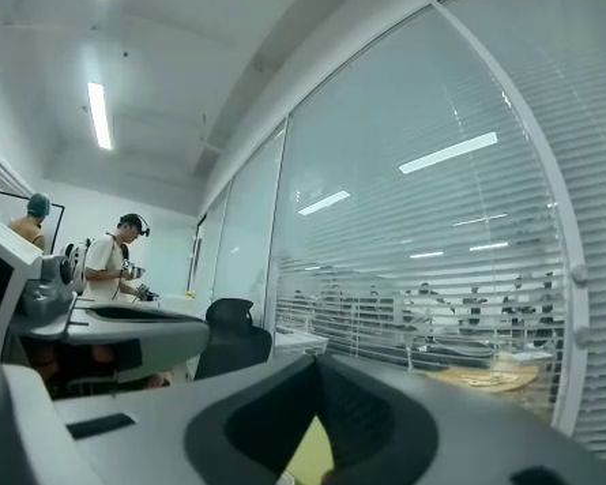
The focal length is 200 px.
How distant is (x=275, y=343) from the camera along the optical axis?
883 mm

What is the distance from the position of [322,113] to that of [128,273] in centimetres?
173.9

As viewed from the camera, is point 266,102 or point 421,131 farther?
point 266,102

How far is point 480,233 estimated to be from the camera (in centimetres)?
35.8

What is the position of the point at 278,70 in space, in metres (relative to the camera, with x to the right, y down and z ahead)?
(-0.286, -1.857, 1.863)

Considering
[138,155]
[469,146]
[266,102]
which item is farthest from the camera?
[138,155]

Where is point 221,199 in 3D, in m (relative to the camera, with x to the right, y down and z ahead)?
(-0.961, -0.507, 2.327)

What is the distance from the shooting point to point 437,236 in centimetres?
43.8

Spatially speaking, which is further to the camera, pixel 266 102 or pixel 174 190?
pixel 174 190

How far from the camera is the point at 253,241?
125.7 centimetres

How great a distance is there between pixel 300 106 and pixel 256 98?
4.670 feet

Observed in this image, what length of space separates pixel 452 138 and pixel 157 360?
2.263 feet

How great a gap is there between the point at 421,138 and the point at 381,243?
0.337 meters

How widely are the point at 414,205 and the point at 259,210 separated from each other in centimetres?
98.7

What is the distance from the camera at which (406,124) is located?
566mm

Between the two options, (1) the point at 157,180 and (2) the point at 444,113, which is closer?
(2) the point at 444,113

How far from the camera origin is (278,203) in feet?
3.669

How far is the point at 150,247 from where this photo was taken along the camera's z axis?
300.5 cm

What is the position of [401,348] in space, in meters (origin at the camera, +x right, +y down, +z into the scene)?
(0.247, 0.267, 0.448)

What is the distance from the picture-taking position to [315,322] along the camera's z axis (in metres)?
0.718

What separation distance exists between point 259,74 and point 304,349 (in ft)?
8.540

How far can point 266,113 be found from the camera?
172.3 centimetres

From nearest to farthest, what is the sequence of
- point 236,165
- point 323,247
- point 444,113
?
point 444,113 → point 323,247 → point 236,165
